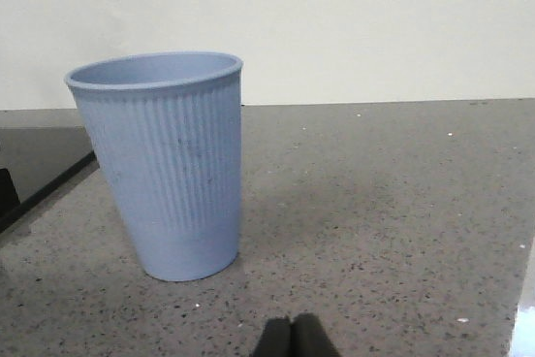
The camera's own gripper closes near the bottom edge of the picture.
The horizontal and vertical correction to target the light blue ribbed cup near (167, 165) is 5.7 centimetres to the left and 2.0 centimetres up.
